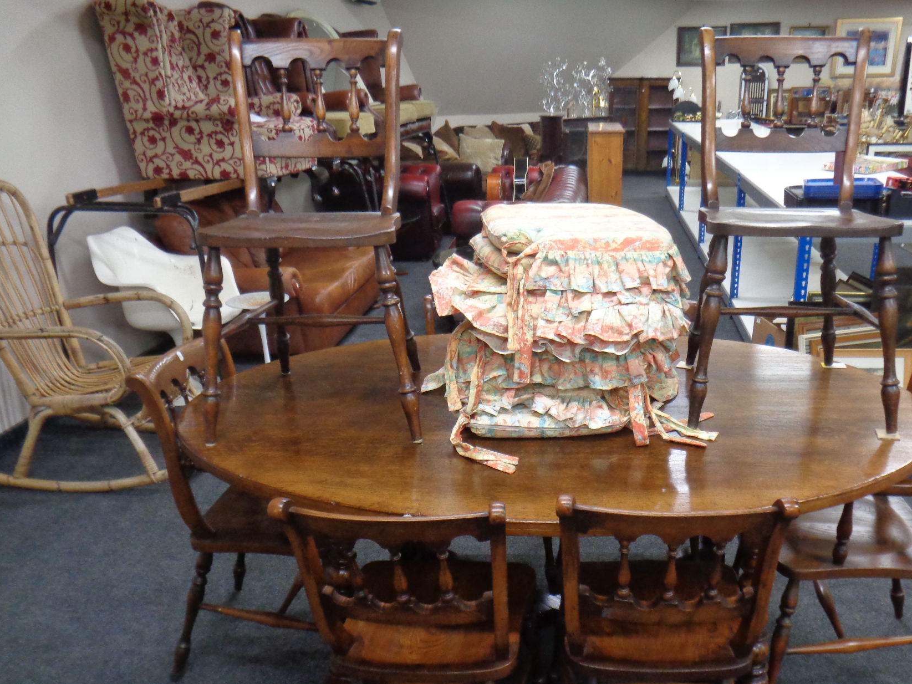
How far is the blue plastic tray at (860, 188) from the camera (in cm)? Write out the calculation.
Endpoints: (803, 188), (883, 188)
True size ≈ 34.1 cm
Apparent size = 883 − 803 = 80 px
Focal length ≈ 750 px
Depth = focal length × true size ÷ apparent size = 750 × 34.1 ÷ 80 = 319.7 cm
